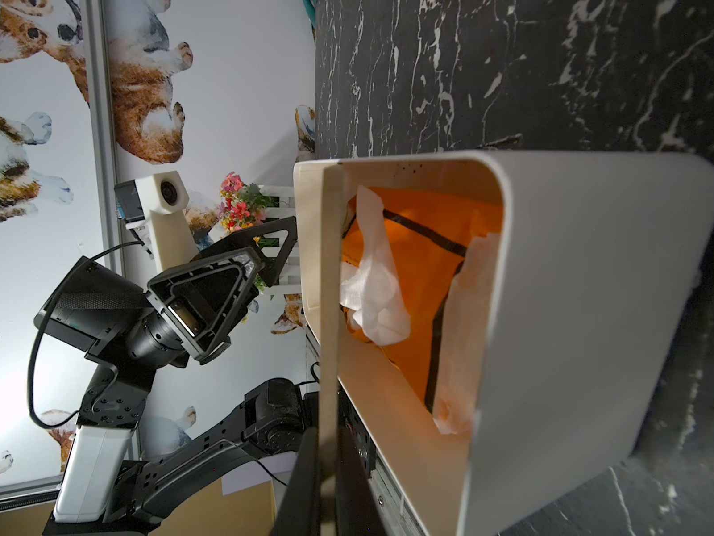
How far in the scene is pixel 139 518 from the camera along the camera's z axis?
0.383 metres

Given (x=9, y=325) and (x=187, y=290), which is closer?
(x=187, y=290)

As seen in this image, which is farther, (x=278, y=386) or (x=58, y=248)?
(x=58, y=248)

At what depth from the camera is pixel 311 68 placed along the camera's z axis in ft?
2.230

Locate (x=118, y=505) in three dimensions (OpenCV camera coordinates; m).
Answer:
(-0.329, 0.306, 0.378)

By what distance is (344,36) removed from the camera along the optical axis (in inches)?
17.81

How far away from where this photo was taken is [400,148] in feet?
1.022

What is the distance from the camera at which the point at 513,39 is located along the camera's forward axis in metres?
0.189

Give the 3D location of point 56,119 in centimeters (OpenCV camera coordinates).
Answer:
(-57.8, -26.7, 52.2)

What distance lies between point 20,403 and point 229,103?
74.0 centimetres

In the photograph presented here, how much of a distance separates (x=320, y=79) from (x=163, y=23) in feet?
1.093

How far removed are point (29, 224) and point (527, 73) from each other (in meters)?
0.817

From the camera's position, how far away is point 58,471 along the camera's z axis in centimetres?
59.8

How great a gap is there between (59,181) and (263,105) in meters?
0.432

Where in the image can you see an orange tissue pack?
(423, 278)

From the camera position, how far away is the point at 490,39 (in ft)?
0.673

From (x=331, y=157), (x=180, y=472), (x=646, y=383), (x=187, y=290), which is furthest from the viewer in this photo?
(x=331, y=157)

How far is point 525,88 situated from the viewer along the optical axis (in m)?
0.183
